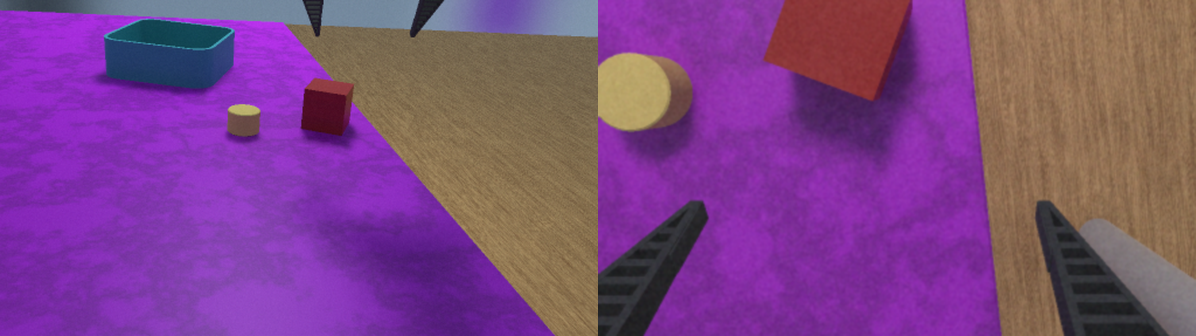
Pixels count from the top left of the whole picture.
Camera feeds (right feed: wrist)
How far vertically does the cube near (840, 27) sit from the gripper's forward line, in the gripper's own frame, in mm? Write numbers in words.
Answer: twenty-one millimetres up
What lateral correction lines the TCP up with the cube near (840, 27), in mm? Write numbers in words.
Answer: twenty-five millimetres left
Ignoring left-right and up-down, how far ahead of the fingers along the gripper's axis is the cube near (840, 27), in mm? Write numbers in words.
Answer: one hundred five millimetres
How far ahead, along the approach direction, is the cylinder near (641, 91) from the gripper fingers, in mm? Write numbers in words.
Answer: one hundred eight millimetres
